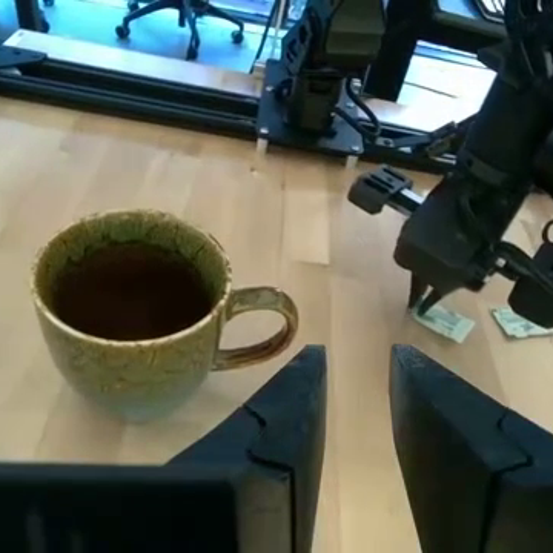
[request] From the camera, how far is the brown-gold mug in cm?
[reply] The distance from the camera to the brown-gold mug is 24.9 centimeters.
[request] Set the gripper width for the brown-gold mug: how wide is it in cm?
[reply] The real-world width of the brown-gold mug is close to 10.3 centimeters.
